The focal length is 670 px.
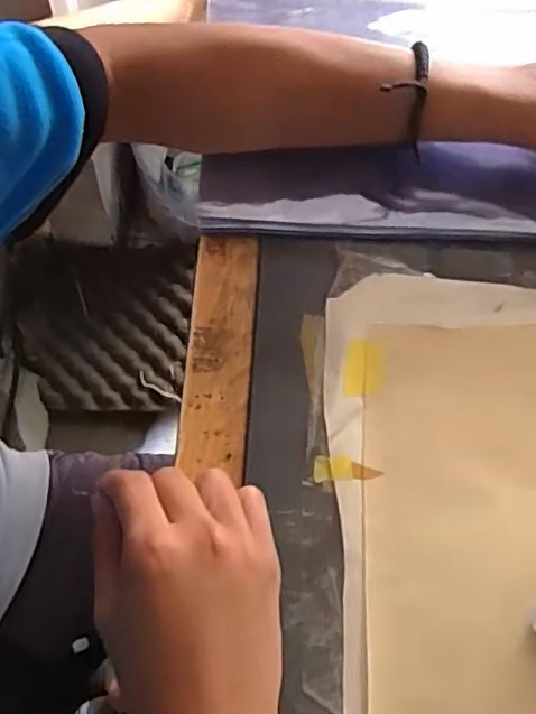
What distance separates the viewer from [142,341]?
1233 mm

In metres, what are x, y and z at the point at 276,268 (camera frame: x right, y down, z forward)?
(0.004, -0.051, 0.384)

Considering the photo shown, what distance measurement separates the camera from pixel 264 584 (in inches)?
11.38

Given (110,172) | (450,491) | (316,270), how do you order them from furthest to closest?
(110,172) > (316,270) > (450,491)

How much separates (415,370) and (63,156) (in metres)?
0.212

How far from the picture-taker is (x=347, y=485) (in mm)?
339

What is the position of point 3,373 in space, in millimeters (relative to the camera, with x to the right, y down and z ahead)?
(-518, 33, 1280)

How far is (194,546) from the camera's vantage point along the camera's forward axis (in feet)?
0.919

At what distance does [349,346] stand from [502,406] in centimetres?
8.3

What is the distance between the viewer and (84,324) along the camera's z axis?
123.5 cm

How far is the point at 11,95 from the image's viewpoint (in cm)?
30.9

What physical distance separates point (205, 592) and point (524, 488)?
0.169 m

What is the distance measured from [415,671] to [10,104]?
32.2 cm

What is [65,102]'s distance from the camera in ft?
1.066

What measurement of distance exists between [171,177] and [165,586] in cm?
93.6

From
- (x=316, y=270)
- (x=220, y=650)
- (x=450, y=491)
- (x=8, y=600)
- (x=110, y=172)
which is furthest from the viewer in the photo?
(x=110, y=172)

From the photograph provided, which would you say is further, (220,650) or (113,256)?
(113,256)

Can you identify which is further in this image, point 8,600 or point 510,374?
point 8,600

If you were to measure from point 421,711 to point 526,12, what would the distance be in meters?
0.527

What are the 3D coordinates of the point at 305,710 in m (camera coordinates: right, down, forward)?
(0.016, 0.158, 0.305)

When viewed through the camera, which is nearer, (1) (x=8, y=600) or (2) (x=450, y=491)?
(2) (x=450, y=491)

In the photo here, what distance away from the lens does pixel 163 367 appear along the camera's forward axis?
1232mm

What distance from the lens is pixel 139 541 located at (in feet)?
0.918
